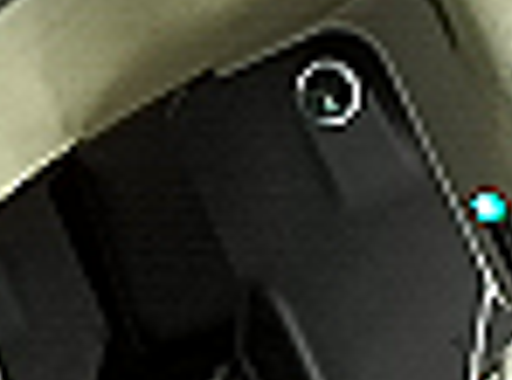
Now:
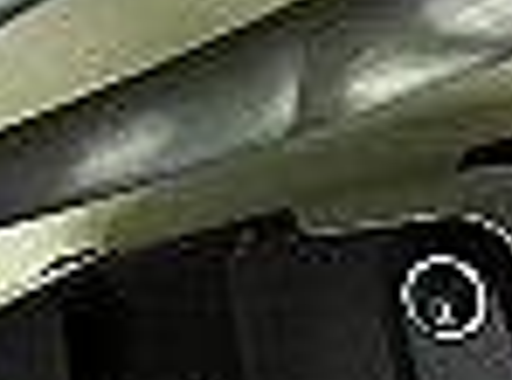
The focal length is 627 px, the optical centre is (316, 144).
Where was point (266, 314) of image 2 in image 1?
[205, 146]
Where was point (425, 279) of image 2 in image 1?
[312, 84]
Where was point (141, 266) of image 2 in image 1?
[105, 141]
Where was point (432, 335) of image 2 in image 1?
[325, 126]
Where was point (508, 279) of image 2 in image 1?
[371, 68]
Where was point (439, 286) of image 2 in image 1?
[322, 85]
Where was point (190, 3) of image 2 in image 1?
out of view
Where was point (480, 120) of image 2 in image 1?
out of view
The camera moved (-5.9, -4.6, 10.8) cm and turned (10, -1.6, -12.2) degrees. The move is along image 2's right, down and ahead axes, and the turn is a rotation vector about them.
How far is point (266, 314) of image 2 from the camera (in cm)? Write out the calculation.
Match in image 1: (205, 146)
Lens distortion: small
Without the rotation = (205, 146) rotated by (-10, 1.6, 12.2) degrees = (212, 233)
Parallax in y = 233 − 314 = -81 px
Pixels from centre = 233 − 144 = 89 px
Depth = (focal length × move down − pixels from centre × move ahead) ÷ parallax = (627 × (-4.6) − 89 × 10.8) ÷ (-81) = (-2884.2 − 961.2) ÷ (-81) = -3845.4 ÷ (-81) = 47.5 cm
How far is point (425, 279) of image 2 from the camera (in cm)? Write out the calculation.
Match in image 1: (312, 84)
Lens distortion: small
Without the rotation = (312, 84) rotated by (-10, 1.6, 12.2) degrees = (331, 195)
Parallax in x = 331 − 425 = -94 px
Pixels from centre = 331 − 316 = 15 px
Depth = (focal length × move right − pixels from centre × move ahead) ÷ parallax = (627 × (-5.9) − 15 × 10.8) ÷ (-94) = (-3699.3 − 162) ÷ (-94) = -3861.3 ÷ (-94) = 41.1 cm
